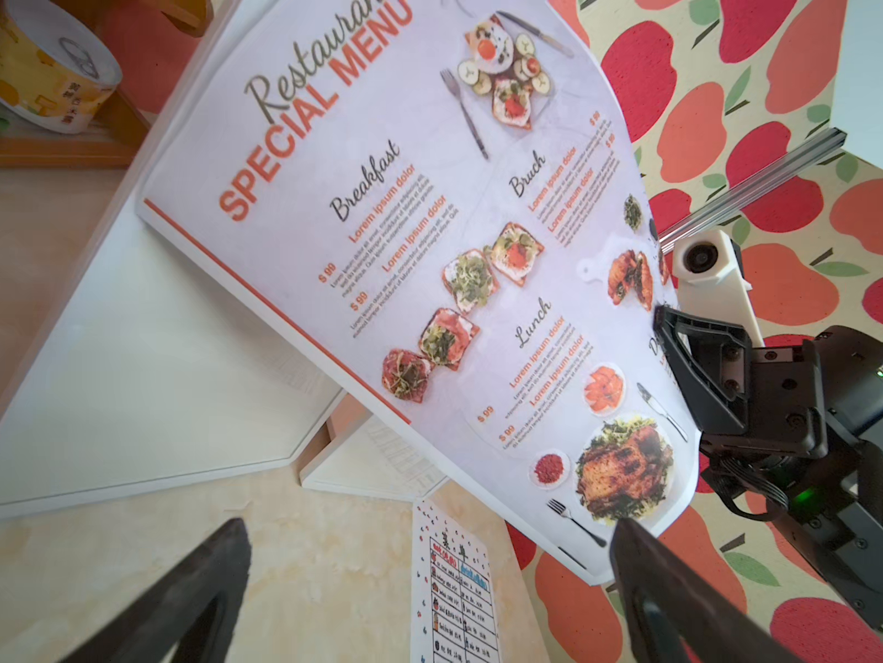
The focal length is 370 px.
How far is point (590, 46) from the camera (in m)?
0.564
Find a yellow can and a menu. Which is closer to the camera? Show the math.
Yellow can: pixel (43, 63), depth: about 28.8 cm
Menu: pixel (396, 169), depth: about 15.3 cm
Depths: 15.3 < 28.8
Closer to the camera: menu
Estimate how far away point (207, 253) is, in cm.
14.7
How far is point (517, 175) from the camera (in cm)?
17.0
